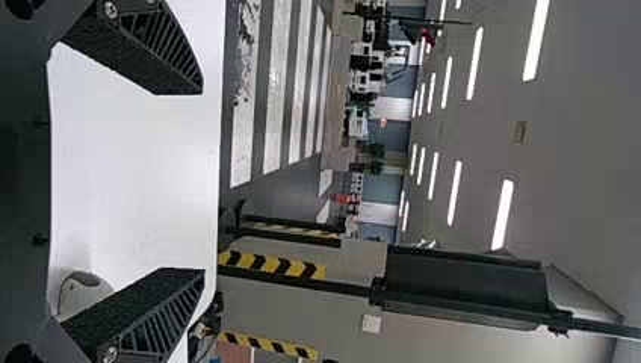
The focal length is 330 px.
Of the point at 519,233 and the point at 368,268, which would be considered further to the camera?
the point at 519,233

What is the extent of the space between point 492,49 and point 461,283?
485.8 cm

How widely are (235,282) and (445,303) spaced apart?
157.3 cm

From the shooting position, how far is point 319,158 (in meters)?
6.408

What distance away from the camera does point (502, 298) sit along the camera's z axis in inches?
58.18

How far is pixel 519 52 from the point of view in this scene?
13.376 feet

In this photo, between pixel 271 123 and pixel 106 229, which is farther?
pixel 271 123

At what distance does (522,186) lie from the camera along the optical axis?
11.720 feet

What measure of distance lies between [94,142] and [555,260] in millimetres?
3392

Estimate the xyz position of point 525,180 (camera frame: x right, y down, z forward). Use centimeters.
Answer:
(214.7, 0.7, 351.0)

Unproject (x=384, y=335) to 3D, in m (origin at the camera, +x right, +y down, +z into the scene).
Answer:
(0.416, 1.092, 2.304)

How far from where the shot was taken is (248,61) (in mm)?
2542

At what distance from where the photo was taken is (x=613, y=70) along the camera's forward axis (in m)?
2.386

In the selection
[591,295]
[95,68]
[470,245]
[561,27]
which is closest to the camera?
[95,68]

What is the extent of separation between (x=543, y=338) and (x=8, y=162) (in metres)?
2.778

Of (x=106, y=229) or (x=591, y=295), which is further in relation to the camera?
(x=591, y=295)

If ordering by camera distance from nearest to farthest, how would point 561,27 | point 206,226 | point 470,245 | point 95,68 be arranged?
point 95,68
point 206,226
point 561,27
point 470,245

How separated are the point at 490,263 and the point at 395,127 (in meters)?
11.088

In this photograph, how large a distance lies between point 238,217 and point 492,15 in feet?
17.274

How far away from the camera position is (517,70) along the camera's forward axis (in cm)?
407.4

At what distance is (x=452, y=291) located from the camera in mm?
1504

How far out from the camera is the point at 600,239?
90.70 inches

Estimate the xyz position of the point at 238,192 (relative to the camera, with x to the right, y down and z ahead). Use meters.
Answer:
(-0.713, 0.104, 2.679)
